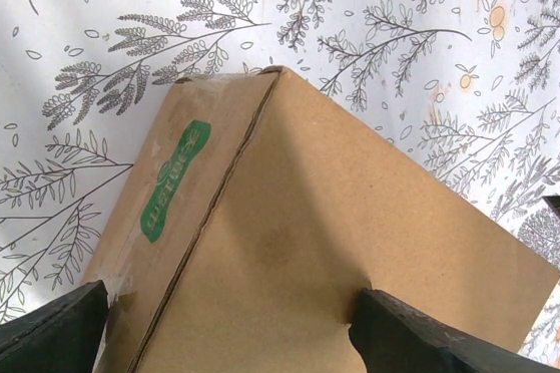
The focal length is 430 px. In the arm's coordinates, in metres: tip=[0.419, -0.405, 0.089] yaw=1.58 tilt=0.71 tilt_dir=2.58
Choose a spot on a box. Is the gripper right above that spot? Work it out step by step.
Box: pixel (280, 213)
Where the gripper would land: (233, 299)
Error right in the picture ≈ 0.005 m
Error up in the picture ≈ 0.034 m
Picture right, in the arm's axes = (cos(yaw), sin(yaw)) = (cos(1.58), sin(1.58)) = (-0.009, 1.000)
Picture up, in the arm's axes = (-sin(yaw), cos(yaw)) = (-1.000, -0.009)
Move = error right · picture right + error up · picture up = 0.005 · (-0.009, 1.000) + 0.034 · (-1.000, -0.009) = (-0.034, 0.005) m
New position = tip + move = (0.419, -0.405) + (-0.034, 0.005) = (0.385, -0.400) m
Length of the move = √((-0.034)² + 0.005²) = 0.034 m
Lined up (within 0.02 m)? 0.034 ≥ 0.02, so no
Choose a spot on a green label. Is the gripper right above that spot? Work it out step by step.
Green label: pixel (197, 132)
Where the gripper would land: (233, 299)
Error right in the picture ≈ -0.005 m
Error up in the picture ≈ 0.056 m
Picture right, in the arm's axes = (cos(yaw), sin(yaw)) = (cos(1.58), sin(1.58)) = (-0.009, 1.000)
Picture up, in the arm's axes = (-sin(yaw), cos(yaw)) = (-1.000, -0.009)
Move = error right · picture right + error up · picture up = -0.005 · (-0.009, 1.000) + 0.056 · (-1.000, -0.009) = (-0.056, -0.006) m
New position = tip + move = (0.419, -0.405) + (-0.056, -0.006) = (0.363, -0.411) m
Length of the move = √((-0.056)² + (-0.006)²) = 0.056 m
Lined up (within 0.02 m)? 0.056 ≥ 0.02, so no
